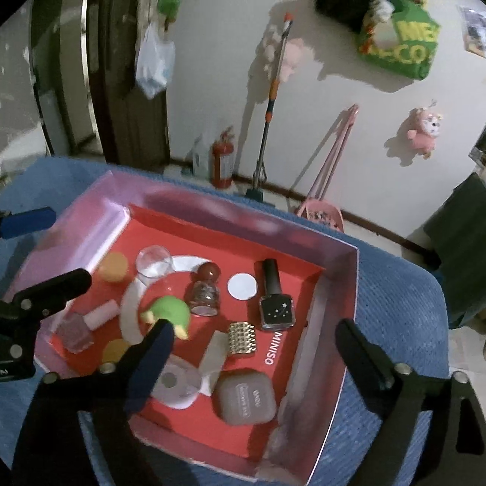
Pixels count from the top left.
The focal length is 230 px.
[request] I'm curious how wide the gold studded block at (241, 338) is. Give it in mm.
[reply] 25 mm
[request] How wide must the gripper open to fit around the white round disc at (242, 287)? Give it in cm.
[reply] 3.3 cm
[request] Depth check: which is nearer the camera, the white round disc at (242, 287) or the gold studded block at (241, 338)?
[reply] The gold studded block
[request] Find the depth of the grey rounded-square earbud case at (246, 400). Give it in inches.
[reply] 6.6 in
